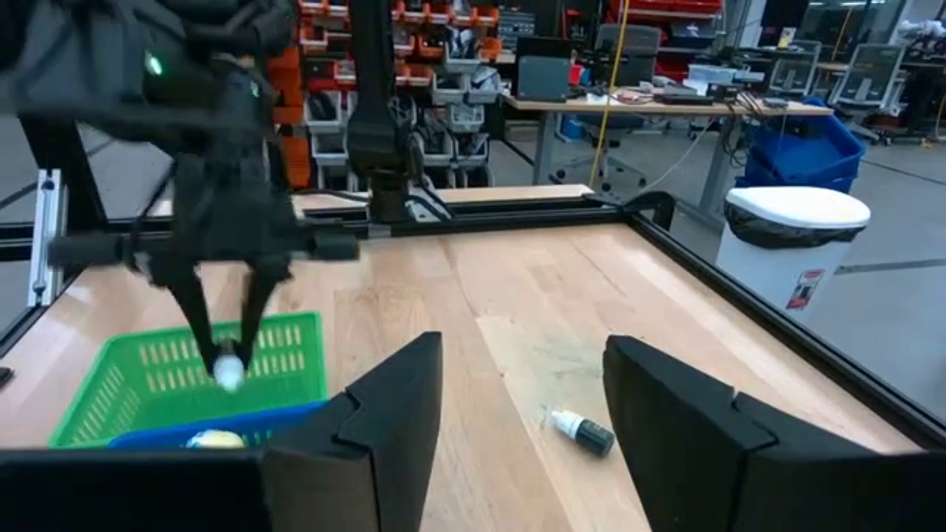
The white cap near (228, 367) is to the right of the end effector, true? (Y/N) N.
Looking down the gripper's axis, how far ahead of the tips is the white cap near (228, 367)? That'd be 17.8 cm.
